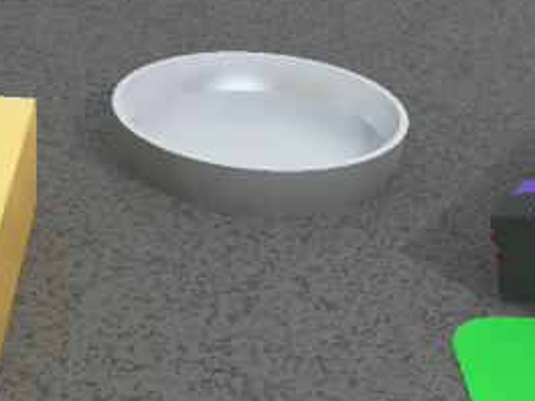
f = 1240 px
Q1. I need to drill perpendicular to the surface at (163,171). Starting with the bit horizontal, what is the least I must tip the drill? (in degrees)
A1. 12°.

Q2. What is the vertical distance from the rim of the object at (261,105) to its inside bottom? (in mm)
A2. 10 mm.

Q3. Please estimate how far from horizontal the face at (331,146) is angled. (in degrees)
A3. 0°.

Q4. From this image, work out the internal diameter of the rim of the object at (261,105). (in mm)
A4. 69 mm.

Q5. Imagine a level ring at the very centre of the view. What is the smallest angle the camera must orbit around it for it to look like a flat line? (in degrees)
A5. 27°.

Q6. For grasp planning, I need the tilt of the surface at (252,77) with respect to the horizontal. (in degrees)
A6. 78°.

